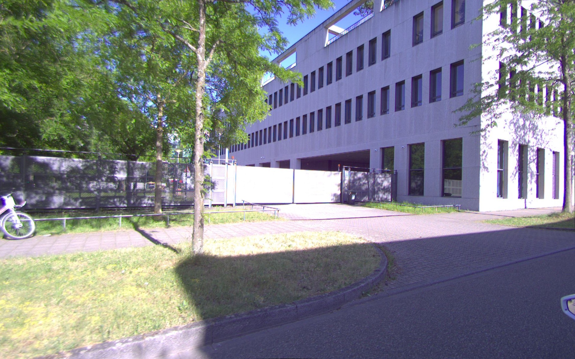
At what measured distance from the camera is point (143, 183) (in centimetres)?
1405

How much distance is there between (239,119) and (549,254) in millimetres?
9834

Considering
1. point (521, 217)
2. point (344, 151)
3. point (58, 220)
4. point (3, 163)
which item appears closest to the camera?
point (58, 220)

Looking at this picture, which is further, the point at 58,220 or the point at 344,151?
the point at 344,151

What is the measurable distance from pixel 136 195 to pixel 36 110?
17.6 feet

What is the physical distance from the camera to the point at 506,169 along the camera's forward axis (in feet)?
66.3

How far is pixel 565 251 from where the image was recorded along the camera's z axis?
7.12 metres

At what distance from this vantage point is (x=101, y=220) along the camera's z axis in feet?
28.0

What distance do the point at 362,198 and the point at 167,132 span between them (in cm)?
1660

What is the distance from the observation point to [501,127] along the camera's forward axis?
19.9 meters

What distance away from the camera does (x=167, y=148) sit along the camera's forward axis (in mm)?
15101

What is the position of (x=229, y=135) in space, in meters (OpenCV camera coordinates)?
(-2.41, -1.76, 11.83)

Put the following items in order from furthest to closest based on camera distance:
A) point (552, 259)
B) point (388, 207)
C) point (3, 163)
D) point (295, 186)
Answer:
point (295, 186), point (388, 207), point (3, 163), point (552, 259)

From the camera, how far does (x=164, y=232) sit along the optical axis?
7804mm

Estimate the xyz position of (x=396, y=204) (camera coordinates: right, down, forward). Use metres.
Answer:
(6.28, 1.28, 17.26)

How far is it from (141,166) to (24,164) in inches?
165

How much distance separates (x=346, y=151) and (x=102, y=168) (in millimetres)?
22445

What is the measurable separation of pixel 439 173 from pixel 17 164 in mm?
23069

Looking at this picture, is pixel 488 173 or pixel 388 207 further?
pixel 488 173

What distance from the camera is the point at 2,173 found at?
37.5ft

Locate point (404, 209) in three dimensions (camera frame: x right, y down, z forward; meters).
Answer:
(6.25, 1.46, 16.00)

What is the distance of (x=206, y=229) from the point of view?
8.09 meters

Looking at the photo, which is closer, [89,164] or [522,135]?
[89,164]
